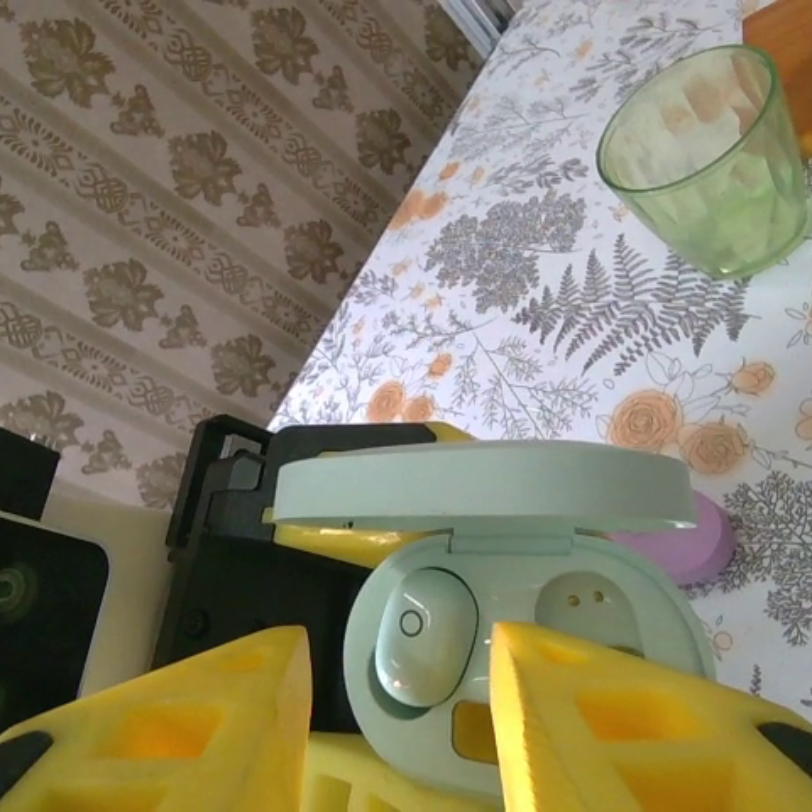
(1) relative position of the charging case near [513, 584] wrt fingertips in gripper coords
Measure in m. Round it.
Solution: right: 0.02 m / up: 0.00 m / forward: 0.01 m
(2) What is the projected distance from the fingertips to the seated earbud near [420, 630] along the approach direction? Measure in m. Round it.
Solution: 0.01 m
